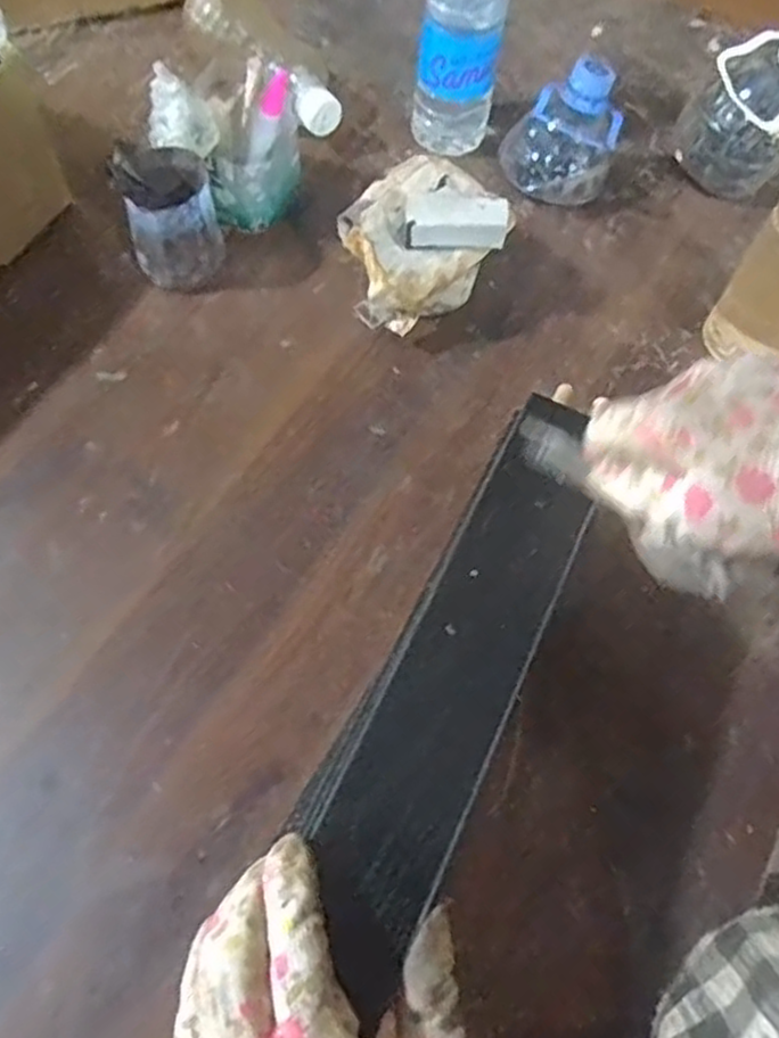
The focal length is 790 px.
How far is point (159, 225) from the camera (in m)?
0.535
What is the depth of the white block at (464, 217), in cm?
52.6
